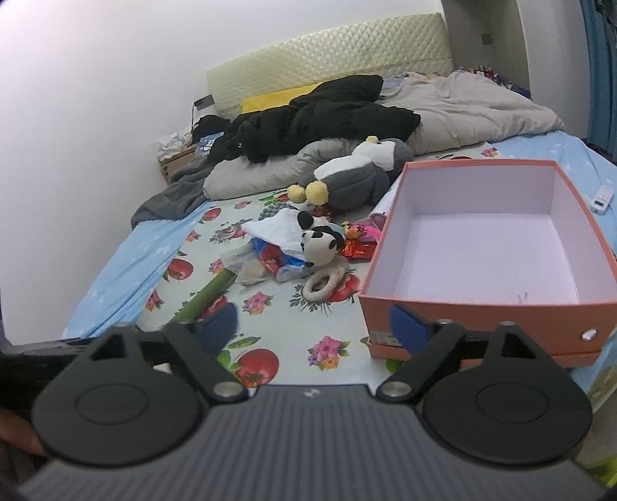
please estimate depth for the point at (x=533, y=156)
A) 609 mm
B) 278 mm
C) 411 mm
A) 609 mm

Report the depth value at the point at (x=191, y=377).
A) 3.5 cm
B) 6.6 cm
B) 6.6 cm

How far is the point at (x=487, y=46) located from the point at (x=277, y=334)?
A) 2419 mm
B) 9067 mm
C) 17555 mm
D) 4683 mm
A) 2419 mm

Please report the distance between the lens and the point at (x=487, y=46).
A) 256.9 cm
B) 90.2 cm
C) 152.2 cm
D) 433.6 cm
C) 152.2 cm

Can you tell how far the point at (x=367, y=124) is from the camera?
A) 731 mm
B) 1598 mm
A) 731 mm

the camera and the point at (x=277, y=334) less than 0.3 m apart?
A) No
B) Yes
A) No

